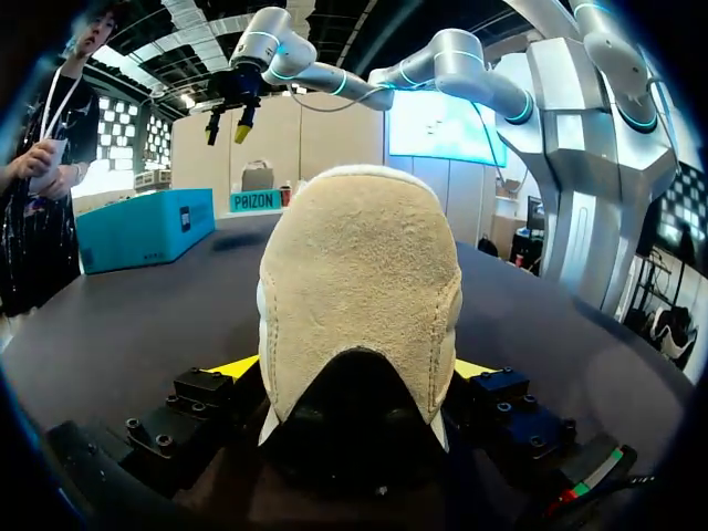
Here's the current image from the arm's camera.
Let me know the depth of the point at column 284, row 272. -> 7 cm from the camera.
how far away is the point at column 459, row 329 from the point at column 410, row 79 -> I'd say 70 cm.
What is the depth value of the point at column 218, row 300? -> It's about 24 cm away.
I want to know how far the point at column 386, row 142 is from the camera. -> About 200 cm from the camera.
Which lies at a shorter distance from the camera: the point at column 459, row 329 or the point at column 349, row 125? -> The point at column 459, row 329, I think.
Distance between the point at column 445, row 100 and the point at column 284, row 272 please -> I get 221 cm.
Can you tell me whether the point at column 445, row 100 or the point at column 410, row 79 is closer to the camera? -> the point at column 410, row 79
